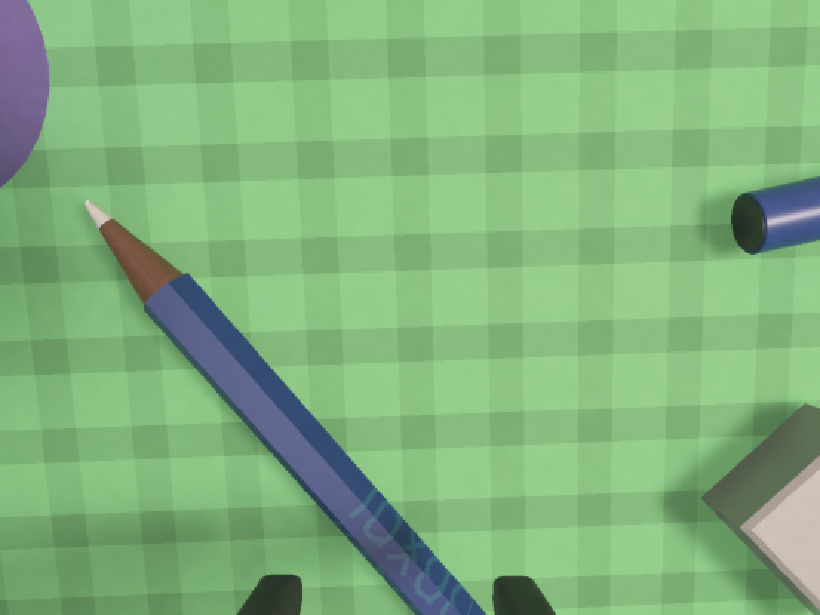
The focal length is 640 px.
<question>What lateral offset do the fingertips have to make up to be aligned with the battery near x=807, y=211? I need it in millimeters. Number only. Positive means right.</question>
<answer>65</answer>
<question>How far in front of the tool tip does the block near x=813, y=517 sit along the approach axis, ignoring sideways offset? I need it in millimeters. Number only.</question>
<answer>14</answer>
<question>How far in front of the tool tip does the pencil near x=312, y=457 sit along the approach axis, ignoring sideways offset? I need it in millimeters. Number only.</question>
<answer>19</answer>
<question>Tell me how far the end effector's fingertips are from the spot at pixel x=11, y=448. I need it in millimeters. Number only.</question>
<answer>76</answer>
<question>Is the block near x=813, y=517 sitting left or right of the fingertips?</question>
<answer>right</answer>
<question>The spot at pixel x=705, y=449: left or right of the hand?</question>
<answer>right</answer>
